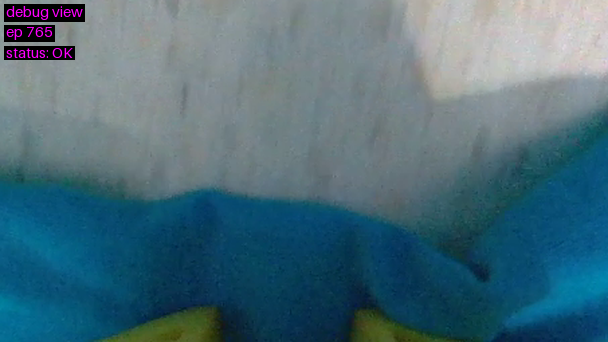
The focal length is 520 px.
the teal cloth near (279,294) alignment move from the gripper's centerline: 1 mm to the left; 10 mm up
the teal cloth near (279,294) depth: 89 mm
